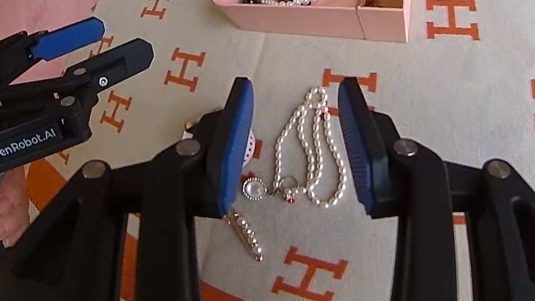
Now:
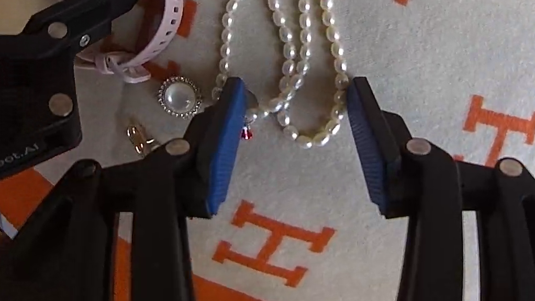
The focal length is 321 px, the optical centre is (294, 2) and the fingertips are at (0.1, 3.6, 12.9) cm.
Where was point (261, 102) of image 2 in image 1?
[299, 185]
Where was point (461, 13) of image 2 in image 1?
[408, 123]
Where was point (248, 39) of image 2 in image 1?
[290, 155]
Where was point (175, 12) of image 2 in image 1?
[250, 145]
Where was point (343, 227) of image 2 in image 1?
[353, 260]
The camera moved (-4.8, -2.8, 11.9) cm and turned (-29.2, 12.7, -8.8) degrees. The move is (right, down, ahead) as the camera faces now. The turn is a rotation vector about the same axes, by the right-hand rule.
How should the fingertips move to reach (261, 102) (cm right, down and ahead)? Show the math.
Match in image 1: (299, 185)
Lens distortion: too large to triangulate
Estimated depth ≈ 12.9 cm
Right of the camera ≈ -1.4 cm
Down from the camera ≈ 4.2 cm
Offset = (right, down, depth) - fingertips = (-1.4, 4.2, 12.9) - (0.1, 3.6, 12.9) = (-1.5, 0.6, 0.0) cm
Would closing now pinch that exact spot? yes
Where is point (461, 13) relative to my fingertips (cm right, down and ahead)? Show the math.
Match in image 1: (408, 123)
Lens distortion: significant, but it mostly cancels in the depth
Without the rotation = (408, 123) rotated by (29.2, -12.7, 8.8) degrees = (322, -39)
Shift in x = 322 - 461 = -139 px
Pixels from centre = 322 - 294 = 28 px
Depth = (focal length × move right - pixels from centre × move ahead) / shift = (321 × (-4.8) - 28 × 11.9) / (-139) = (-1540.8 - 333.2) / (-139) = -1874 / (-139) = 13.5 cm
Right of the camera ≈ 7.8 cm
Down from the camera ≈ 0.5 cm
Offset = (right, down, depth) - fingertips = (7.8, 0.5, 13.5) - (0.1, 3.6, 12.9) = (7.7, -3.1, 0.6) cm
Would closing now pinch that exact spot? no
